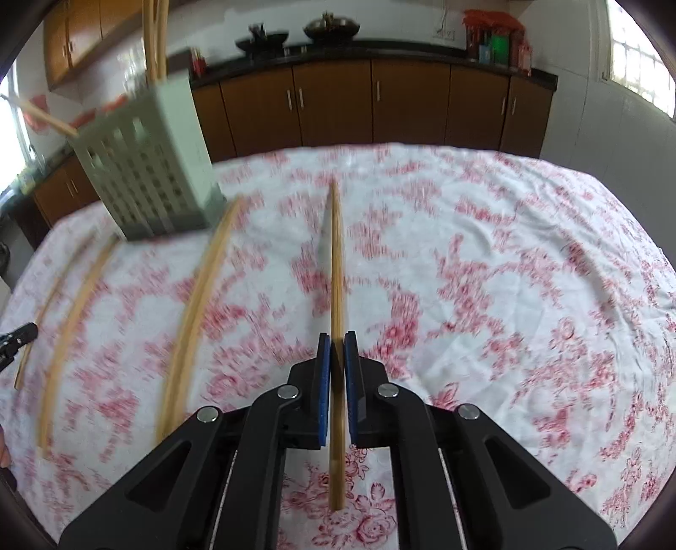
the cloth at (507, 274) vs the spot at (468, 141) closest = cloth at (507, 274)
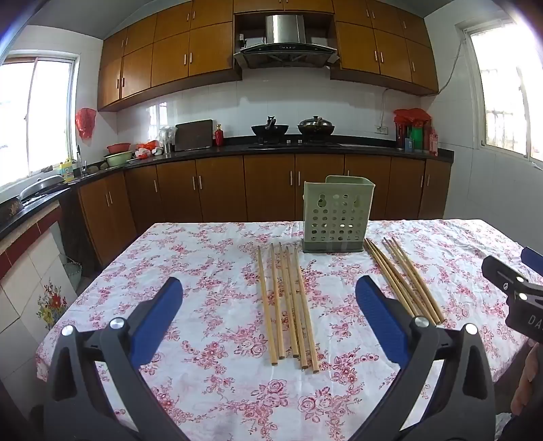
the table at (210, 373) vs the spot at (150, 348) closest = spot at (150, 348)
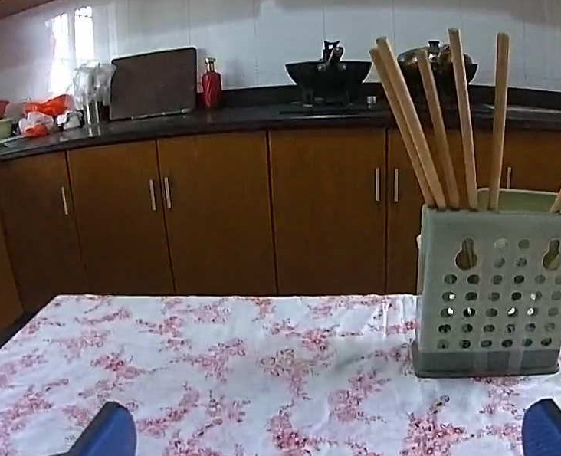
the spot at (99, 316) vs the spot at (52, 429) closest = spot at (52, 429)
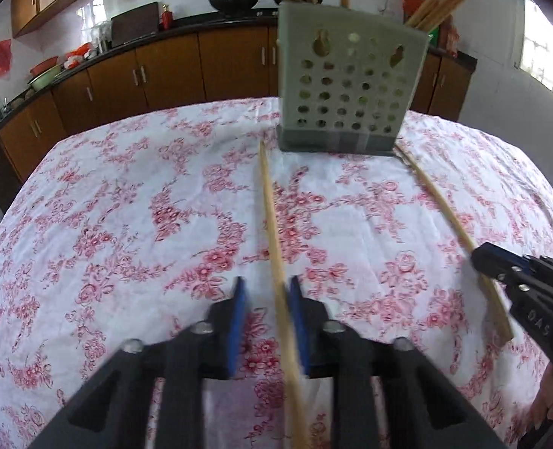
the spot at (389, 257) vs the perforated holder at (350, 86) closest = spot at (389, 257)
